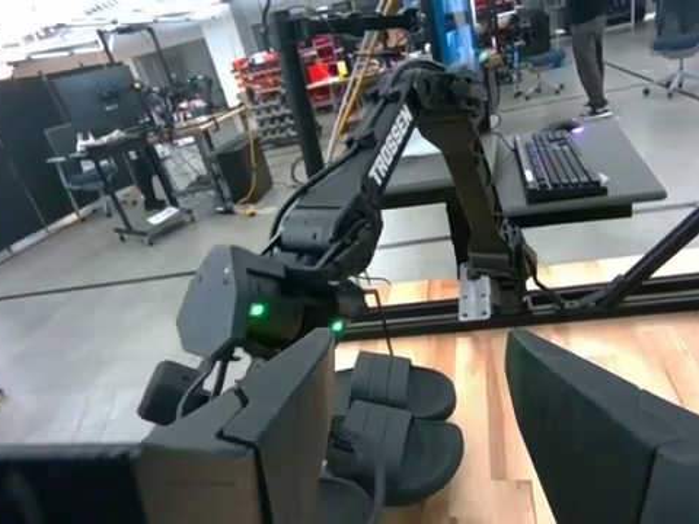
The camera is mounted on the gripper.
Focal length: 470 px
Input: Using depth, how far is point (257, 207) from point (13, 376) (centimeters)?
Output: 232.7 cm
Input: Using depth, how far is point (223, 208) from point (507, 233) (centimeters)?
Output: 433.7 cm
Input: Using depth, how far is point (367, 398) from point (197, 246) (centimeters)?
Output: 372.3 cm
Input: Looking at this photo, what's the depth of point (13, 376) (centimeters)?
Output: 283.8 cm
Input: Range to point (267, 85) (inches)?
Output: 201.2 in
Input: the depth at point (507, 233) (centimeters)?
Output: 65.9 cm
